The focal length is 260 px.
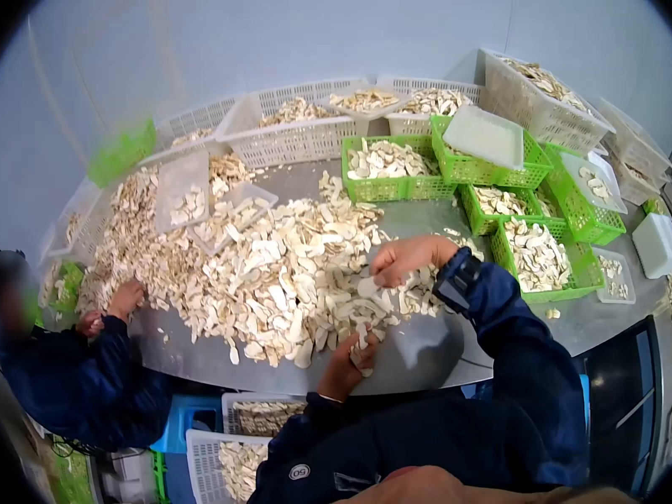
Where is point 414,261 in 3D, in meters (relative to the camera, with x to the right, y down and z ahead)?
(0.129, 0.015, 0.407)

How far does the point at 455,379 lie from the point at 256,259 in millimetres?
500

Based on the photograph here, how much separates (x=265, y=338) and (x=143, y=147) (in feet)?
3.218

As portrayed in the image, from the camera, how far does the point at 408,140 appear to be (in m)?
0.774

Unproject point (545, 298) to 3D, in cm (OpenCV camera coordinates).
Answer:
(53.6, 12.1, 48.9)

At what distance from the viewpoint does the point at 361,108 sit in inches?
27.83

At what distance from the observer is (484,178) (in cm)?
58.6

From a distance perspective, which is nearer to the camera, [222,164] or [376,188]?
[376,188]

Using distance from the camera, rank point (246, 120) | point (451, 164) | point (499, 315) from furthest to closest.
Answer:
point (246, 120) > point (451, 164) > point (499, 315)

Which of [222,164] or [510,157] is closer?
[510,157]

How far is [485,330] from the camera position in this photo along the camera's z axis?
347 millimetres

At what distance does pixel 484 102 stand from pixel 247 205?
106.4 centimetres

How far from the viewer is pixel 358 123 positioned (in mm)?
742

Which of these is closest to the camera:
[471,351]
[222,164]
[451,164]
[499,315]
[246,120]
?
[499,315]

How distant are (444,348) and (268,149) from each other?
82.8cm

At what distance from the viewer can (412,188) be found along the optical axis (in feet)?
2.284

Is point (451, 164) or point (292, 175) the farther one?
point (292, 175)

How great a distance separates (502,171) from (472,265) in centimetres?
36.7

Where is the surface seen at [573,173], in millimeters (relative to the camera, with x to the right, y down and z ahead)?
(651, -215, 450)

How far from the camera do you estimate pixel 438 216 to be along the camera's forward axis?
69.1 cm

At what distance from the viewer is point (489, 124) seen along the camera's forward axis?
1.942 feet

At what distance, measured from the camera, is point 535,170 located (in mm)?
522

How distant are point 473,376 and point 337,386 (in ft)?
0.980
